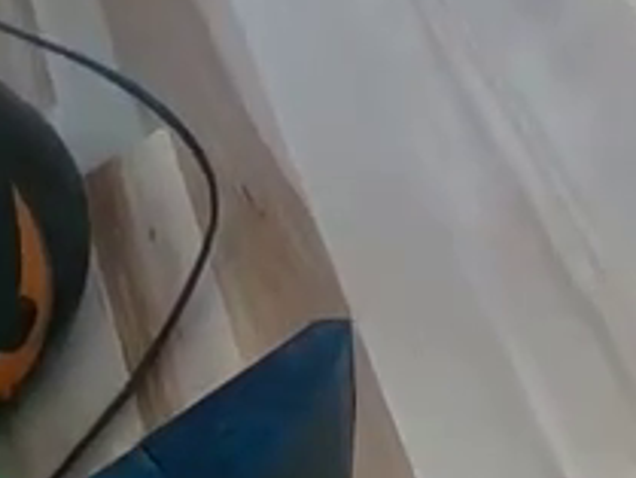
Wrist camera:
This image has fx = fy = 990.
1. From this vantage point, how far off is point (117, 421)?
Roughly 37.5 centimeters.
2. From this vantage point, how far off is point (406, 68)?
Roughly 36.4 centimeters.
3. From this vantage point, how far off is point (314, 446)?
Roughly 8.6 centimeters.
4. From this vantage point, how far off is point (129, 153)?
Roughly 41.1 centimeters.
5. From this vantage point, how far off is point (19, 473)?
Roughly 38.8 centimeters.
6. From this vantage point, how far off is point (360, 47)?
Roughly 37.6 centimeters.
